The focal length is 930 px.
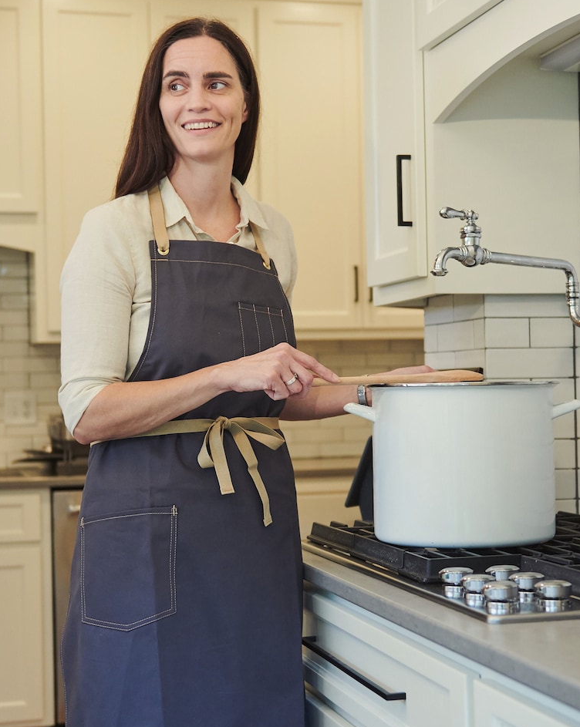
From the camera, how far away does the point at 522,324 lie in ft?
6.20

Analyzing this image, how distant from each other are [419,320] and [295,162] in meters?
0.79

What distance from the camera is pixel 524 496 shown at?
1.33 meters

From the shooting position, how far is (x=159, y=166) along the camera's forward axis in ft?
5.33

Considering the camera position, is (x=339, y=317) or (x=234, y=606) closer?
(x=234, y=606)

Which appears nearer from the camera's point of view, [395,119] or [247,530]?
[247,530]

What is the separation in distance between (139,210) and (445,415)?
2.08 ft

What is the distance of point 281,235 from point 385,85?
0.49m

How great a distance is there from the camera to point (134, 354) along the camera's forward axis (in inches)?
58.5

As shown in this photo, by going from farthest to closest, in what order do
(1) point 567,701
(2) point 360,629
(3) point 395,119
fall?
(3) point 395,119, (2) point 360,629, (1) point 567,701

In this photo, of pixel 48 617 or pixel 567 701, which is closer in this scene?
pixel 567 701

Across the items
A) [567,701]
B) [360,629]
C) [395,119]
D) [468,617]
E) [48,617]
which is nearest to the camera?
[567,701]

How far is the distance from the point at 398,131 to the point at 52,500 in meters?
1.88

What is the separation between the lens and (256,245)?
1672 mm

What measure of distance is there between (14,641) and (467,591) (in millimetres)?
2461

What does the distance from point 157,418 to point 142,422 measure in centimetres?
2

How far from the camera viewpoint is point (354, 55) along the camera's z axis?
3684 millimetres

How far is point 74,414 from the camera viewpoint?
1.42 m

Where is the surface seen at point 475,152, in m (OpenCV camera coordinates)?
(0.37, -0.42, 1.86)

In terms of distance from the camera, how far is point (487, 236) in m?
1.84

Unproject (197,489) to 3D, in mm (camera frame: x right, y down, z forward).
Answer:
(-142, 194, 1422)

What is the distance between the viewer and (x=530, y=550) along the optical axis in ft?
4.38

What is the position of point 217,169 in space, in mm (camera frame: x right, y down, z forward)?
(-128, -344, 1651)
